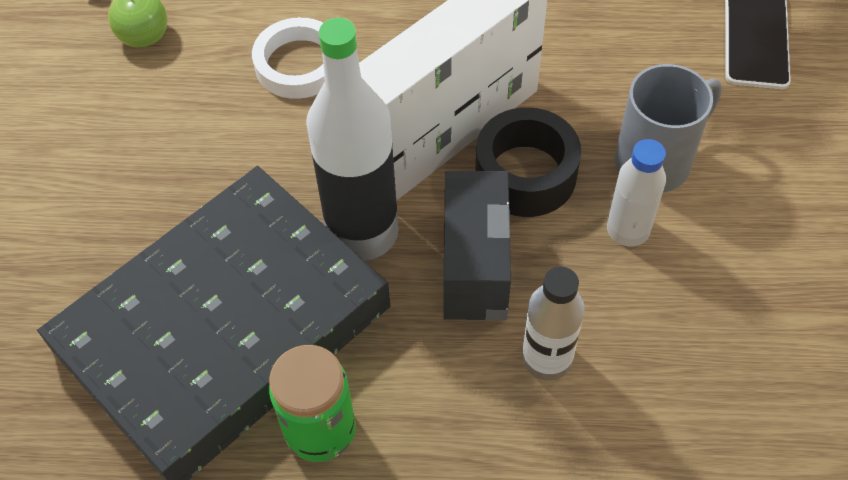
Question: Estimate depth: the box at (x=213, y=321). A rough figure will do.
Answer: 999 millimeters.

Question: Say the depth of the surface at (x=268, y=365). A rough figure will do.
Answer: 973 millimeters.

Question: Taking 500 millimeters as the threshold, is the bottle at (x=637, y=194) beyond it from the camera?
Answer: Yes.

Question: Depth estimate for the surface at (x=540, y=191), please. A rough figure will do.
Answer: 1077 millimeters.

